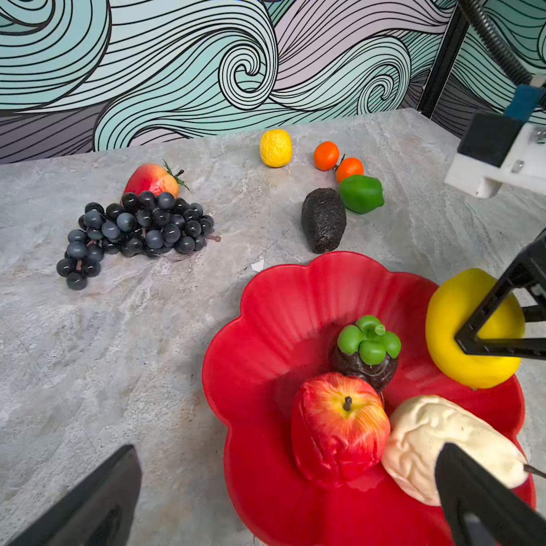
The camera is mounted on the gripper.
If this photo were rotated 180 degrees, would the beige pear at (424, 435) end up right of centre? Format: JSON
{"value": "no"}

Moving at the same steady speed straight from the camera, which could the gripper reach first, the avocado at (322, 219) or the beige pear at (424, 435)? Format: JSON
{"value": "the beige pear"}

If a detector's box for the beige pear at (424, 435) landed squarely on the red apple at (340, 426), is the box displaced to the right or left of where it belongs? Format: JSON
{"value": "left"}

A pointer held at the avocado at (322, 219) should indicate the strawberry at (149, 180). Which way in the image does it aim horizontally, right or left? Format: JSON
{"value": "left"}

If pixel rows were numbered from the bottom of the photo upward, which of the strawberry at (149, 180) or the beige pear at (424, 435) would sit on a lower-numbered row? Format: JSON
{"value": "the beige pear"}

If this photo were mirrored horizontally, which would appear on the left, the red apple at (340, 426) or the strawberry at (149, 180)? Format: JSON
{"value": "the red apple"}

